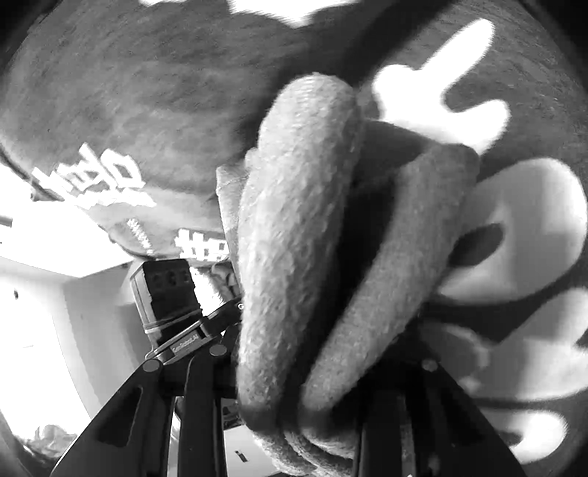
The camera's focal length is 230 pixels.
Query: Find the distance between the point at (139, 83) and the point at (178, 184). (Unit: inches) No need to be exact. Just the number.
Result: 7
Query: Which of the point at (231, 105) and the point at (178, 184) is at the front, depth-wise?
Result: point at (231, 105)
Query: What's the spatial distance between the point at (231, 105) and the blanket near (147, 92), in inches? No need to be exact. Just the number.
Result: 3
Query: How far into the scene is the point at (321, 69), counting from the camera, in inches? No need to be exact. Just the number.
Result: 6
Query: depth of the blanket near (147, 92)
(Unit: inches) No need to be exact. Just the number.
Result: 6
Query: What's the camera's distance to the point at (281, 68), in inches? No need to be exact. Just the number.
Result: 5
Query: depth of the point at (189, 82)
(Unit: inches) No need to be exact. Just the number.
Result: 6
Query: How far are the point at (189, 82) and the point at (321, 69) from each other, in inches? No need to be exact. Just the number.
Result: 4
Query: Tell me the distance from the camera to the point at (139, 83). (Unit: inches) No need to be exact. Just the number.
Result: 5
